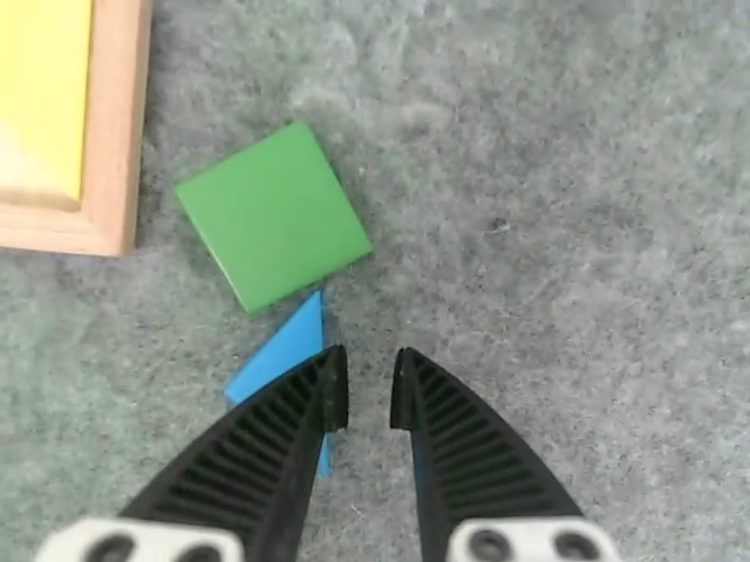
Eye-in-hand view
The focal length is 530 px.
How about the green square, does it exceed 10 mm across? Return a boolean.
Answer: True
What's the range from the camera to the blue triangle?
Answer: The blue triangle sits about 131 mm away.
